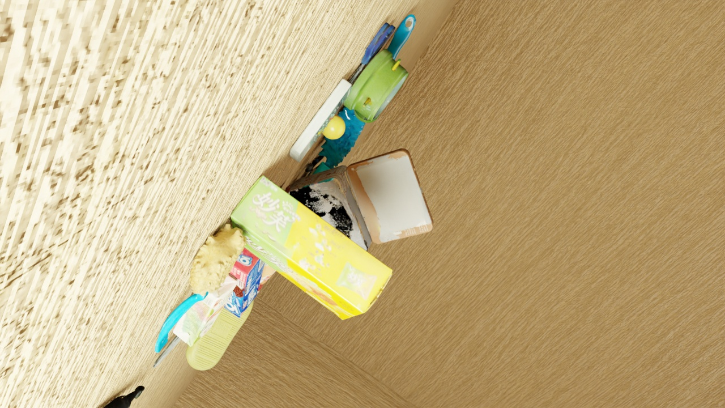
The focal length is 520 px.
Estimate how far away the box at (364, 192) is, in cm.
103.4
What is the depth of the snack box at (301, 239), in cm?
71.0
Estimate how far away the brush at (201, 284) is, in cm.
66.7
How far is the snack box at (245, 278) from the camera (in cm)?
85.9
